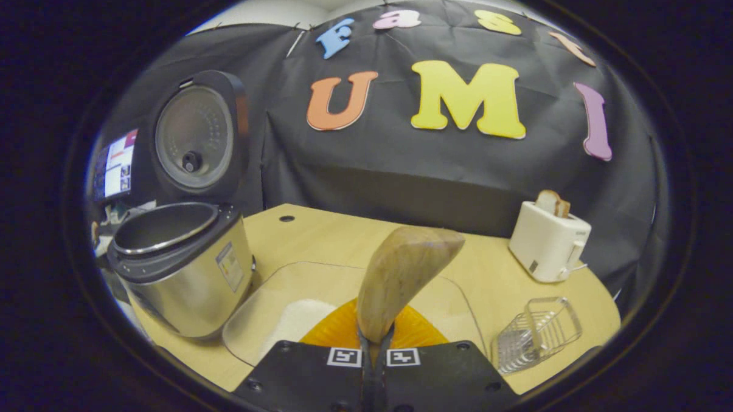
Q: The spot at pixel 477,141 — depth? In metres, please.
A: 0.503
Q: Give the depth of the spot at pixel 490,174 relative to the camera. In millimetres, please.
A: 502
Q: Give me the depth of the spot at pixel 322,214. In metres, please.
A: 0.721
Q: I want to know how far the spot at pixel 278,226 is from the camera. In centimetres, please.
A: 58.0
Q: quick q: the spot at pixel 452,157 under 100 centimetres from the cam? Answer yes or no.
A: yes
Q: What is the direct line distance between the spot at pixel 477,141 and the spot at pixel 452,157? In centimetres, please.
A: 9.9
